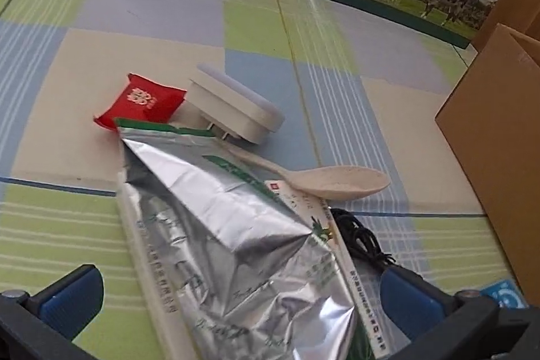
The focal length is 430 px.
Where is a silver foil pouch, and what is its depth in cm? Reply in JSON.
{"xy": [265, 300], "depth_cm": 16.3}
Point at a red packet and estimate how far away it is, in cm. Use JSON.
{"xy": [144, 99], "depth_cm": 27.8}
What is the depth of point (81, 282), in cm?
12.1
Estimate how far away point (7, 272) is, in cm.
19.9
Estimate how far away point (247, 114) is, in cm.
26.2
